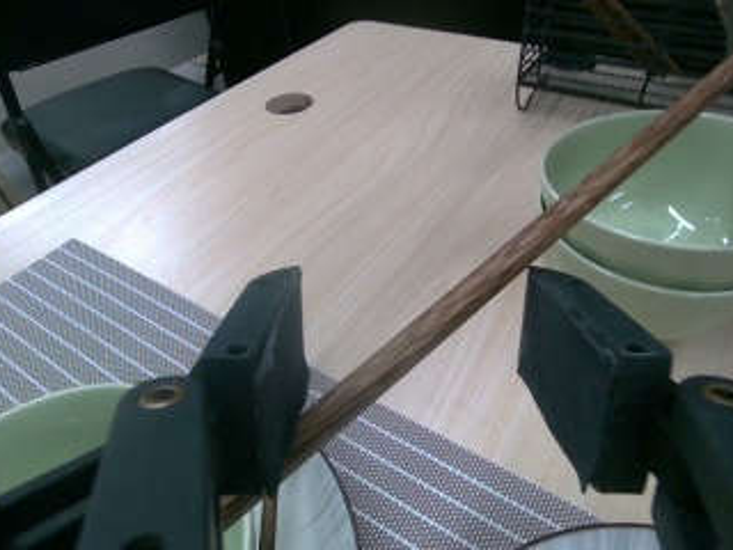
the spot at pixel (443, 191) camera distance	38.5 cm.
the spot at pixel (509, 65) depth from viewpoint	54.8 cm.
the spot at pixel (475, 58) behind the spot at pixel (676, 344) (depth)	29.6 cm.
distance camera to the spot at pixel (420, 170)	40.7 cm.
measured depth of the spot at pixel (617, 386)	6.9 cm.
